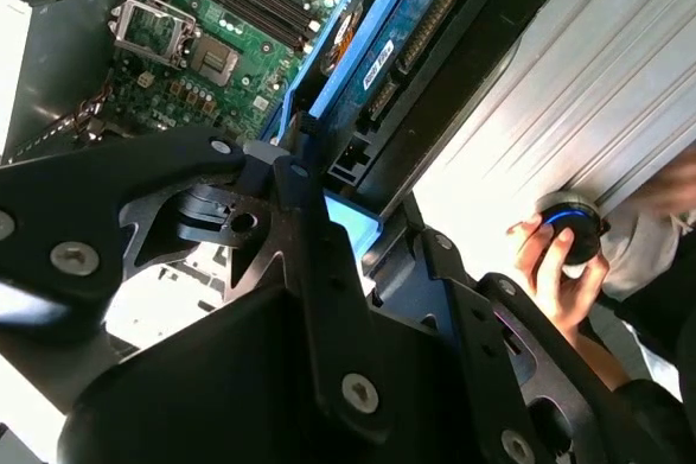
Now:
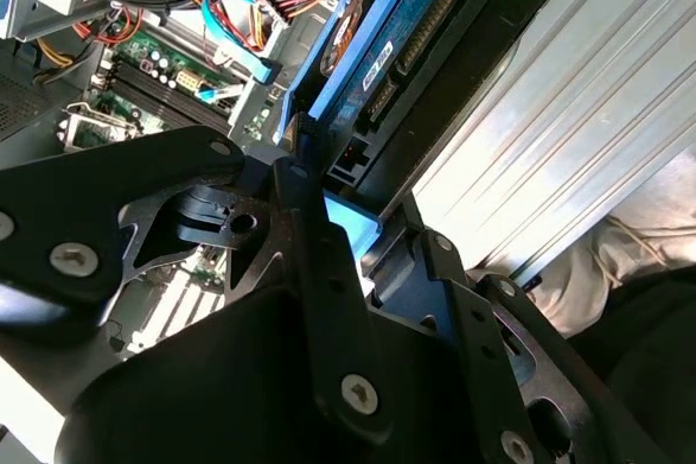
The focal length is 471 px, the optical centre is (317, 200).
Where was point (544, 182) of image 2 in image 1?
[648, 81]
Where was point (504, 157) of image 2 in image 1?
[605, 51]
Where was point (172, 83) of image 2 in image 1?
out of view
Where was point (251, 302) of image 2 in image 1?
on the gripper
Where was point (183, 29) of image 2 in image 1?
out of view
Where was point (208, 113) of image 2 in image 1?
[278, 0]
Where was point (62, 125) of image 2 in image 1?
[115, 12]
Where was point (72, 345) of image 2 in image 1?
on the gripper
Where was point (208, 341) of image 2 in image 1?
on the gripper
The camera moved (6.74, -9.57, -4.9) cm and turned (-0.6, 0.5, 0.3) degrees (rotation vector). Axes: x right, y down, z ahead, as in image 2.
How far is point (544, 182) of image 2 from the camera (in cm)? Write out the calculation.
Same point in image 1: (648, 81)
Lens distortion: small
With the camera's turn undone = (648, 81) rotated by (0.6, -0.5, -0.3) degrees = (642, 75)
Shift in y = 75 − 182 = -107 px
Pixels from centre = 75 − 200 = -125 px
Depth = (focal length × move down − pixels from centre × move ahead) / shift = (471 × (-9.57) − (-125) × (-4.9)) / (-107) = (-4507.47 − 612.5) / (-107) = -5119.97 / (-107) = 47.9 cm
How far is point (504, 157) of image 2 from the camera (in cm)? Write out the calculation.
Same point in image 1: (605, 51)
Lens distortion: small
With the camera's turn undone = (605, 51) rotated by (0.6, -0.5, -0.3) degrees = (600, 45)
Shift in y = 45 − 157 = -112 px
Pixels from centre = 45 − 200 = -155 px
Depth = (focal length × move down − pixels from centre × move ahead) / shift = (471 × (-9.57) − (-155) × (-4.9)) / (-112) = (-4507.47 − 759.5) / (-112) = -5266.97 / (-112) = 47.0 cm
